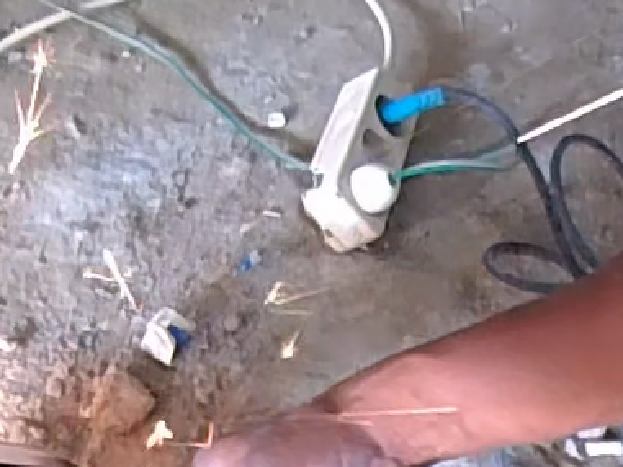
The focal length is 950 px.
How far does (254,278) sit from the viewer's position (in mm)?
689

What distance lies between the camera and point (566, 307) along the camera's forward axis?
1.320 ft

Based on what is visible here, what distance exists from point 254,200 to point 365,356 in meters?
0.17

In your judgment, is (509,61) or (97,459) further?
(509,61)

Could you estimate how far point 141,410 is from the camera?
62.7cm

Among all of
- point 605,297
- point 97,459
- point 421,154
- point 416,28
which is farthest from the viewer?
point 416,28

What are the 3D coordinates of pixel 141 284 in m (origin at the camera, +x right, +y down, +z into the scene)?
(-0.124, 0.038, 0.705)

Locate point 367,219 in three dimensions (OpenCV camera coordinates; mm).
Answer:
(39, -10, 663)

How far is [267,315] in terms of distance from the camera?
0.66 m

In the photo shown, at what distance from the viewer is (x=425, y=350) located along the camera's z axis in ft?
1.39

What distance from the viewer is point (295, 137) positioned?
0.79 metres

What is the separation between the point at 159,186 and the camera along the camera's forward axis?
765 millimetres

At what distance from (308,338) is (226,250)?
10.3cm

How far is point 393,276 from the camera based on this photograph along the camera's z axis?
2.229 feet

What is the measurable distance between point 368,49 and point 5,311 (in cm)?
38.8

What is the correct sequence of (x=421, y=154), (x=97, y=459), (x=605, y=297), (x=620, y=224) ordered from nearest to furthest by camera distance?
(x=605, y=297), (x=97, y=459), (x=620, y=224), (x=421, y=154)

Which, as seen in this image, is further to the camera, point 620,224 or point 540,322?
point 620,224

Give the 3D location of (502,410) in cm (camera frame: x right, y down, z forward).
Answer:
(8.3, 7.7, 41.0)

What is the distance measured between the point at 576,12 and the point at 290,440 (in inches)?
23.78

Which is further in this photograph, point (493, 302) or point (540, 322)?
point (493, 302)

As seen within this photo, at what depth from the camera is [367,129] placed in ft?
2.33

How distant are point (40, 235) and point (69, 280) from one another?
0.182 ft

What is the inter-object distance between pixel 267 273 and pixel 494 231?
17.2cm
